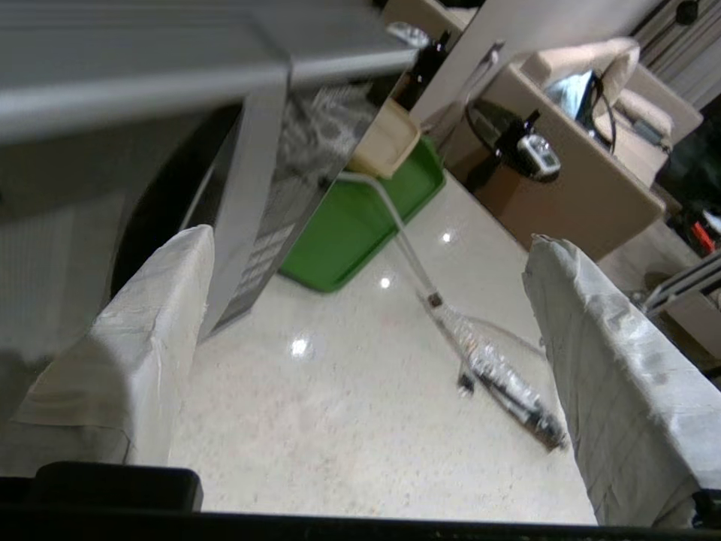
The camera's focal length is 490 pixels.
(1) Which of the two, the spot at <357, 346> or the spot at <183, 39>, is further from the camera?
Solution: the spot at <357, 346>
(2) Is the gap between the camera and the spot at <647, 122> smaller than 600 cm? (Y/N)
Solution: Y
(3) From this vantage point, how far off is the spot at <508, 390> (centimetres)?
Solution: 56.0 cm
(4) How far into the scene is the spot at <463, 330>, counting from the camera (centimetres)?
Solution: 57.6 cm
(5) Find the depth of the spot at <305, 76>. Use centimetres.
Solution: 16.1 cm
